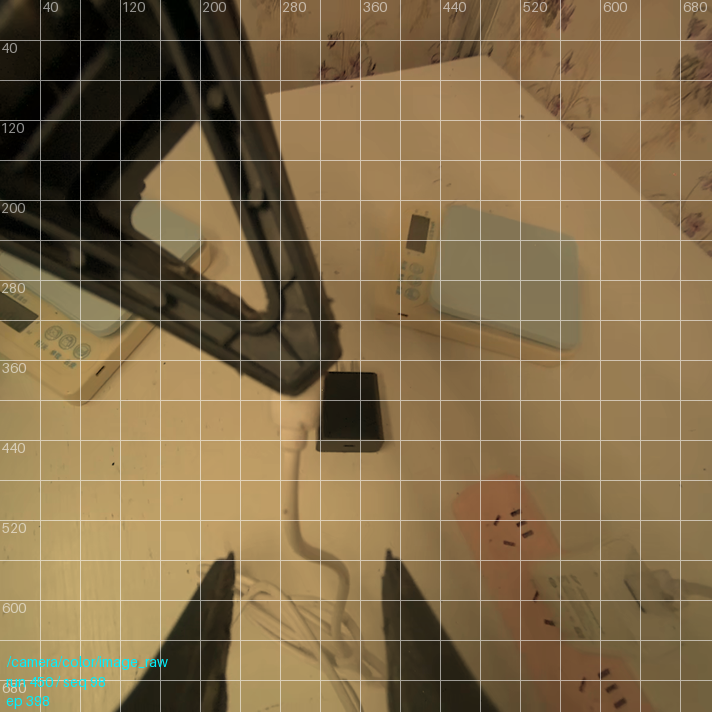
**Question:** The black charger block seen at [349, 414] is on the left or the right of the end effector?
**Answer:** Right!

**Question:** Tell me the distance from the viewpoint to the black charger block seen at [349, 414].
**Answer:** I'd say 28.4 centimeters.

